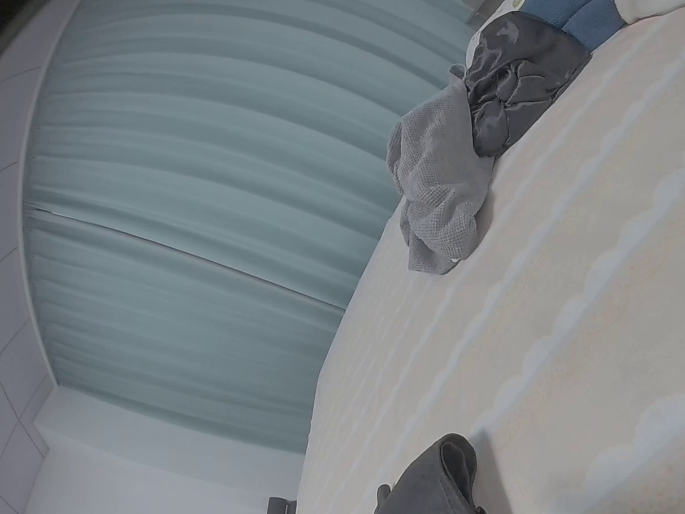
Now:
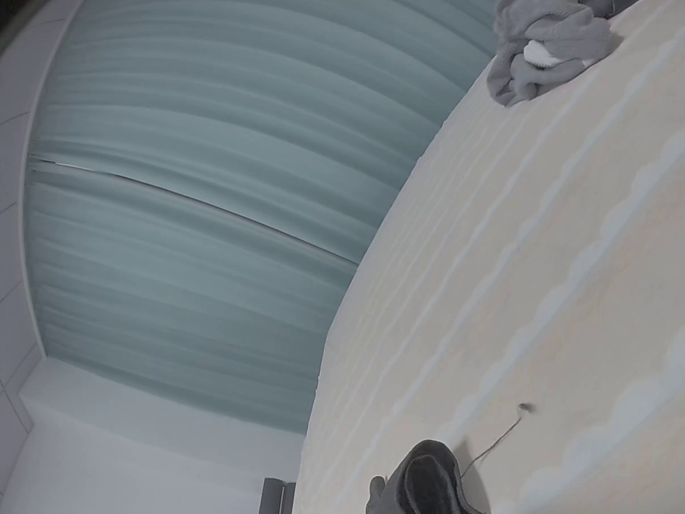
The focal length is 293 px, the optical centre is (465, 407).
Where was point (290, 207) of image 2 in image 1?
[275, 258]
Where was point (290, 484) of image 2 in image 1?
[292, 502]
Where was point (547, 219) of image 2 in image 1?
[391, 470]
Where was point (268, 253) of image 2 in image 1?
[259, 299]
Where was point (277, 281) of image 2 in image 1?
[270, 323]
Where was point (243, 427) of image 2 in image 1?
[247, 449]
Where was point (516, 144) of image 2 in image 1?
[403, 338]
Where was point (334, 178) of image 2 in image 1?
[313, 230]
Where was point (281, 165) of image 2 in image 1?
[263, 219]
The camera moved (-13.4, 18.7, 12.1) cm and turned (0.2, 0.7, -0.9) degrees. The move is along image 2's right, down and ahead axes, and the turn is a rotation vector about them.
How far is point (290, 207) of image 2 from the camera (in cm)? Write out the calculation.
Same point in image 1: (275, 258)
Lens distortion: too large to triangulate
Estimated depth: about 111.0 cm
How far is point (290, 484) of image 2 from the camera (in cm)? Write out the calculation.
Same point in image 1: (292, 502)
Lens distortion: too large to triangulate
Estimated depth: about 206.8 cm
